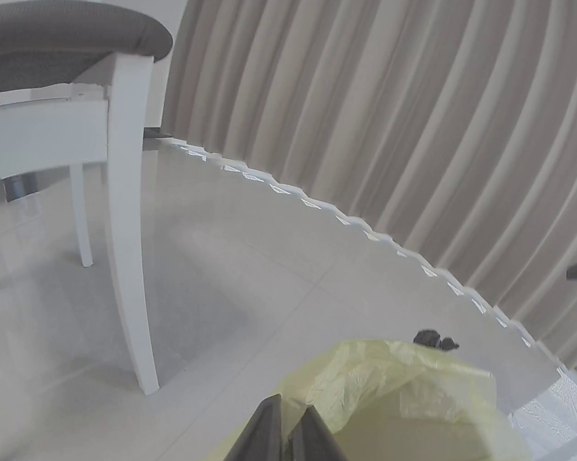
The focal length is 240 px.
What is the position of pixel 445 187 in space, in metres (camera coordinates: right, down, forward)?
(0.773, -0.240, 1.065)

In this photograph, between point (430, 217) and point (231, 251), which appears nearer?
point (231, 251)

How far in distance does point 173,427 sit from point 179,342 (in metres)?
0.16

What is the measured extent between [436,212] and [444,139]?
1.218 feet

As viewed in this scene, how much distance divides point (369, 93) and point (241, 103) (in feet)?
2.55

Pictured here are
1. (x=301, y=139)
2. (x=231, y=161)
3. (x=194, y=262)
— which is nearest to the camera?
(x=194, y=262)

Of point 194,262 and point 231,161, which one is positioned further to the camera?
point 231,161

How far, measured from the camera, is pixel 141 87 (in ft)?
0.43

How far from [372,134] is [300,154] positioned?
42.3 centimetres

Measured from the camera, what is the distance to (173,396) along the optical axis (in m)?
0.30

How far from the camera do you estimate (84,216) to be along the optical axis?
426mm

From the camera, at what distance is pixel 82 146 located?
0.390 ft

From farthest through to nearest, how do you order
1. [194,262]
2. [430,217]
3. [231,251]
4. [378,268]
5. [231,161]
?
[231,161]
[430,217]
[378,268]
[231,251]
[194,262]

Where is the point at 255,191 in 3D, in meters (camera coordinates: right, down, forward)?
(-0.176, -0.218, 1.299)

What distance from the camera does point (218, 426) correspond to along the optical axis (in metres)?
0.28

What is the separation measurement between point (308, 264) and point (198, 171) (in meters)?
0.93

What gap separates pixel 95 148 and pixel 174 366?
37.7 centimetres

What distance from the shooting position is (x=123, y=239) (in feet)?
0.56

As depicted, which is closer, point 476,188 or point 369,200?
point 476,188

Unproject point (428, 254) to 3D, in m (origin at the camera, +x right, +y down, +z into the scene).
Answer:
(0.766, 0.108, 1.181)

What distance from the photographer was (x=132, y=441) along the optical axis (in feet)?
0.69

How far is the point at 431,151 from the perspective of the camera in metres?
1.08

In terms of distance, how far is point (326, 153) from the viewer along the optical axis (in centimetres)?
129.6
